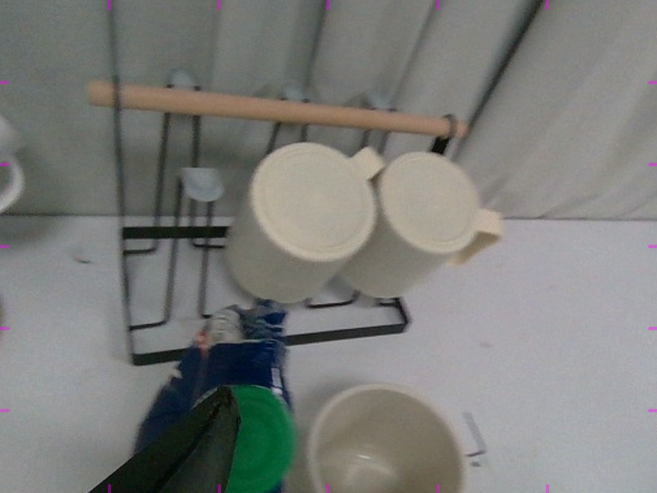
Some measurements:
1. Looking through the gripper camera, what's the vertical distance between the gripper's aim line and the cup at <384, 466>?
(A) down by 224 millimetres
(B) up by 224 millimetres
A
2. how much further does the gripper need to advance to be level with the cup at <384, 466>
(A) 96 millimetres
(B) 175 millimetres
B
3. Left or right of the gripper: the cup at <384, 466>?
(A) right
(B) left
B
